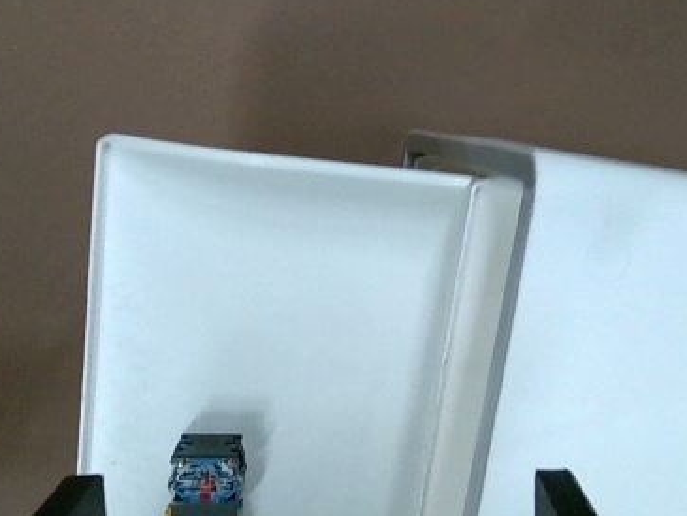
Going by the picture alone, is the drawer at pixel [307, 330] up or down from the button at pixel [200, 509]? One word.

Up

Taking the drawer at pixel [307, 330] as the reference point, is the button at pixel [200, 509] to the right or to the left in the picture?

Left

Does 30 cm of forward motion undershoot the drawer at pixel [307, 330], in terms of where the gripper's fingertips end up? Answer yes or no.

No

